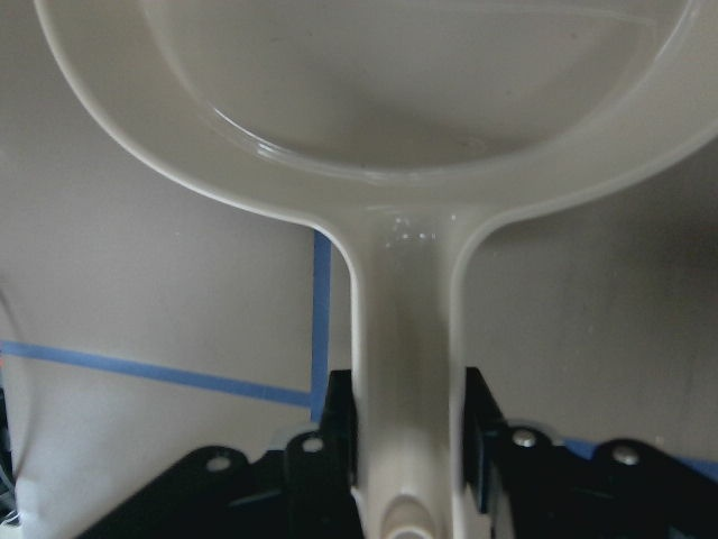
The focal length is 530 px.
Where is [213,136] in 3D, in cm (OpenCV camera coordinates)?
(-5.5, -4.6, 18.6)

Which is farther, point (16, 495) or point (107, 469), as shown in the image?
point (16, 495)

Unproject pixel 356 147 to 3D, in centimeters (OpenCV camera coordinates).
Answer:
(-0.4, -4.5, 19.8)

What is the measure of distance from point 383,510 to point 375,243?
70 mm

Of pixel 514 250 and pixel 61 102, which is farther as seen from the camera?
pixel 61 102

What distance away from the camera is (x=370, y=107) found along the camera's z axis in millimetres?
195

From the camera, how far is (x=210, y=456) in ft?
0.334

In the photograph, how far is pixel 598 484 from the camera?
98mm

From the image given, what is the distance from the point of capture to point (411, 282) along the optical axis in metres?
0.144

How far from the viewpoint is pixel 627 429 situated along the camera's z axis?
28.0 cm

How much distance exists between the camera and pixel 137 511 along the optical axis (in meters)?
0.088

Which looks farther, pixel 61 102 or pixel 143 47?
pixel 61 102

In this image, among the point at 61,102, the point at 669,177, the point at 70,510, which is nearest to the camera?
the point at 669,177

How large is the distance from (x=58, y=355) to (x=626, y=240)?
1.224 feet

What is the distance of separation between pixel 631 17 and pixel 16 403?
457 mm

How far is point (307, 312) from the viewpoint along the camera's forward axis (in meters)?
0.311

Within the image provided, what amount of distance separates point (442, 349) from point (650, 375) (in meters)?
0.184

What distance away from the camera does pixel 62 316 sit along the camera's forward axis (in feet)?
1.189

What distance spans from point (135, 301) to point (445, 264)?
0.875ft

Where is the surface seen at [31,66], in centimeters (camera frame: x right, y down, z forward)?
(-20.7, -12.4, 32.1)

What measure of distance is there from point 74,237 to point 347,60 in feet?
0.806

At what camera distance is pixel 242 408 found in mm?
340

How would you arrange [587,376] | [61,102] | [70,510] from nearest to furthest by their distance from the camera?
[587,376], [61,102], [70,510]
